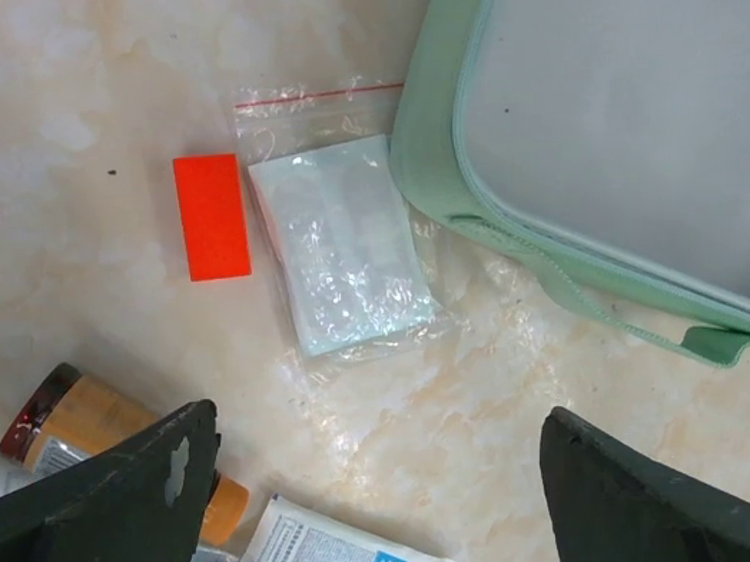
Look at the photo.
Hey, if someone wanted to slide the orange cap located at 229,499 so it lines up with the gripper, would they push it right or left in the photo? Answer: right
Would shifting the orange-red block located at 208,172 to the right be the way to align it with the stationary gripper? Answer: yes
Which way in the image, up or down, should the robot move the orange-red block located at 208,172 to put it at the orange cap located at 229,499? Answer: down
